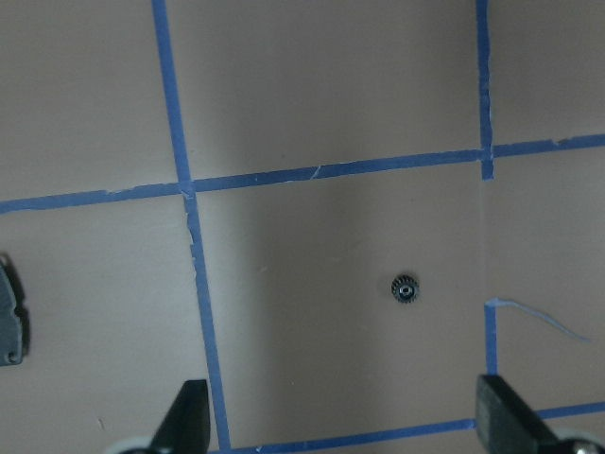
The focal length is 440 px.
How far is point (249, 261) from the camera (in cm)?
36.2
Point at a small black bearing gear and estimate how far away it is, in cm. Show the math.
Position in the image: (404, 288)
Edges: (405, 275), (405, 303)
Apparent span = 303 − 275 = 28 px
Real span ≈ 2.3 cm
Distance from the camera = focal length × real span ÷ apparent span = 440 × 2.3 ÷ 28 = 36.1 cm
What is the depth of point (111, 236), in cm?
35.4
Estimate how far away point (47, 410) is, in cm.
37.7
